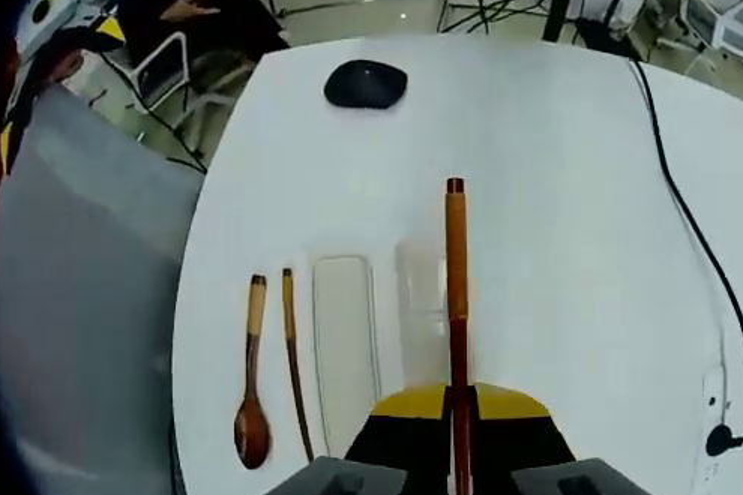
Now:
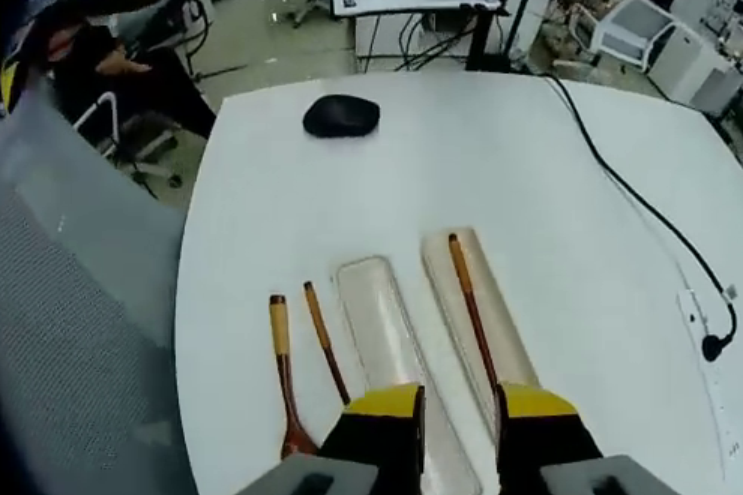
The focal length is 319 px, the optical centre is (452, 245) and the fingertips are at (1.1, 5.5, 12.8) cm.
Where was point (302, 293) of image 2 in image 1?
[280, 278]
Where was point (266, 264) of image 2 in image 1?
[263, 238]
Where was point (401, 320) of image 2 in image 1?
[366, 328]
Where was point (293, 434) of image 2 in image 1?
[248, 408]
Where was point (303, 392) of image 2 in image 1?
[263, 375]
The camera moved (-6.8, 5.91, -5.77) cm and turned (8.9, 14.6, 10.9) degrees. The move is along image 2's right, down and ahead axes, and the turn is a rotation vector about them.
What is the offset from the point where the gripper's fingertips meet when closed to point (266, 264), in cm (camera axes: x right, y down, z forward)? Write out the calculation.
Match in image 1: (263, 238)
Lens distortion: too large to triangulate
Estimated depth ≈ 26.7 cm
Right of the camera ≈ -17.9 cm
Down from the camera ≈ 1.9 cm
Offset = (right, down, depth) - fingertips = (-17.9, 1.9, 26.7) - (1.1, 5.5, 12.8) = (-19.0, -3.6, 13.9) cm
Between the fingers? no
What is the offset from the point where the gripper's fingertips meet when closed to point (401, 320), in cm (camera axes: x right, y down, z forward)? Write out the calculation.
Match in image 1: (366, 328)
Lens distortion: small
Without the rotation = (366, 328) rotated by (-8.9, -14.6, -10.9) degrees = (288, 422)
Shift in x = 288 - 401 = -113 px
Pixels from centre = 288 - 452 = -164 px
Depth = (focal length * move right - pixels from centre * move ahead) / shift = (319 * (-6.8) - (-164) * (-5.77)) / (-113) = (-2169.2 - 946.28) / (-113) = -3115.48 / (-113) = 27.6 cm
Right of the camera ≈ -4.6 cm
Down from the camera ≈ 6.7 cm
Offset = (right, down, depth) - fingertips = (-4.6, 6.7, 27.6) - (1.1, 5.5, 12.8) = (-5.7, 1.2, 14.8) cm
Between the fingers? no
